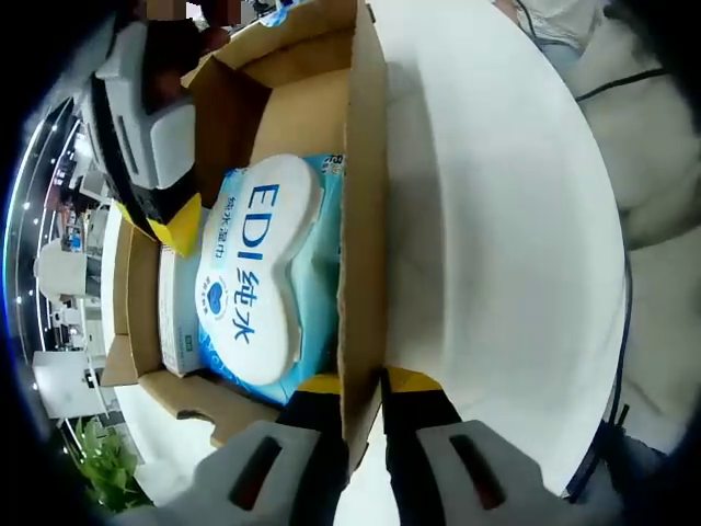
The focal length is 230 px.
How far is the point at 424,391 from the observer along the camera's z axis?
0.079 meters

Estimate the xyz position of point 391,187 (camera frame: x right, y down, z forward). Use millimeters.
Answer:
(18, -51, 143)

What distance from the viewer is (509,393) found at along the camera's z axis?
110 mm

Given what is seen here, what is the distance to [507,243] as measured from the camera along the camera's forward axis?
121 millimetres

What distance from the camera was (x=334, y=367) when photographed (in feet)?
0.328

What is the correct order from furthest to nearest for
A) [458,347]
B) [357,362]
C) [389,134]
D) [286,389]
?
1. [389,134]
2. [458,347]
3. [286,389]
4. [357,362]

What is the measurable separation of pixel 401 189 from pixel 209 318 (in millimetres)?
137

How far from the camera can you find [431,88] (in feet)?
0.465

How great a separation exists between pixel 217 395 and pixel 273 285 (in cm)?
8.0

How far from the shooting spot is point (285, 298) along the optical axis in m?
0.090

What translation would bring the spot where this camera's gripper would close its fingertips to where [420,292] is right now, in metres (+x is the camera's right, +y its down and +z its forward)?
(0.036, -0.036, 0.009)

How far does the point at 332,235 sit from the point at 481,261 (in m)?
0.088

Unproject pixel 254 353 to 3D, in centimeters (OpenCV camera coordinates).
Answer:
(-4.8, 3.8, 8.9)

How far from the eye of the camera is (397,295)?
0.137 m

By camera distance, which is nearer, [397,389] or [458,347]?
[397,389]

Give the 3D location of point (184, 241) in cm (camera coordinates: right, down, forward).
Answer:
(-9.2, -1.3, 9.2)

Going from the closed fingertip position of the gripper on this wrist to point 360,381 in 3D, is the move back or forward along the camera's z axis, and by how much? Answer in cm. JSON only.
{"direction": "back", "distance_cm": 4.9}

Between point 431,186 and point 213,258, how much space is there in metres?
0.134

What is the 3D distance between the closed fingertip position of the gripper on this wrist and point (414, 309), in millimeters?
42

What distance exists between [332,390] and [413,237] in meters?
0.096

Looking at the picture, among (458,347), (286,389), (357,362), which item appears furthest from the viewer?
(458,347)

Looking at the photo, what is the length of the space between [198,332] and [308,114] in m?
0.193

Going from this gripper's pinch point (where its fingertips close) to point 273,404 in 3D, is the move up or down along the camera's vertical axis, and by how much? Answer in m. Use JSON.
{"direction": "down", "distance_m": 0.021}

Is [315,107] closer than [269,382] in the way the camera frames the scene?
No

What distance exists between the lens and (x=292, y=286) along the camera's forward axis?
0.093m

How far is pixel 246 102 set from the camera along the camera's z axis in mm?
172

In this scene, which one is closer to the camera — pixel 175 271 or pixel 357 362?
pixel 357 362
